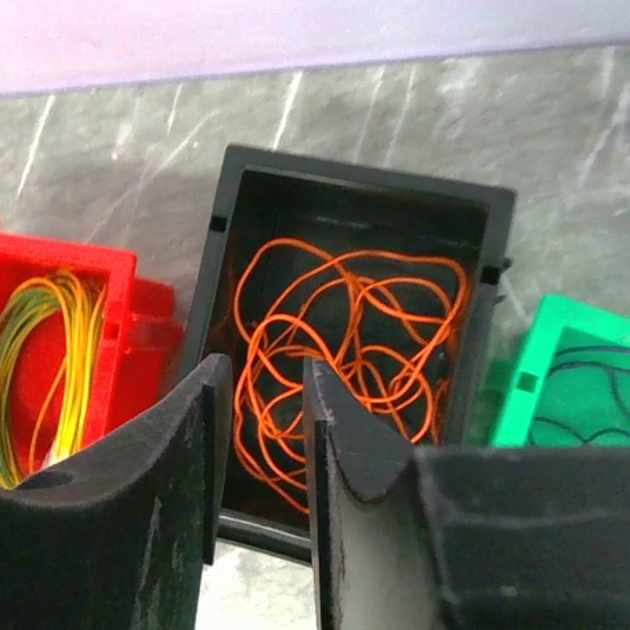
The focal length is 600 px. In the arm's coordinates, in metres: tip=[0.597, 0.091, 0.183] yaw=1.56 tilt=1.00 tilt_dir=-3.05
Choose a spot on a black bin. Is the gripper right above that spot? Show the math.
Black bin: pixel (440, 228)
Going straight down, the gripper lands at: (335, 369)
Offset right in the picture ≈ 0.052 m
Offset up in the picture ≈ 0.064 m
Picture right, in the arm's axes = (cos(yaw), sin(yaw)) = (cos(1.56), sin(1.56)) = (0.011, 1.000)
Picture up, in the arm's axes = (-sin(yaw), cos(yaw)) = (-1.000, 0.011)
Move = offset right × picture right + offset up × picture up = 0.052 × (0.011, 1.000) + 0.064 × (-1.000, 0.011) = (-0.063, 0.053) m
New position = tip + move = (0.597, 0.091) + (-0.063, 0.053) = (0.534, 0.144) m
Distance to move = √((-0.063)² + 0.053²) = 0.082 m
Lined up (within 0.02 m)? 0.082 ≥ 0.02, so no
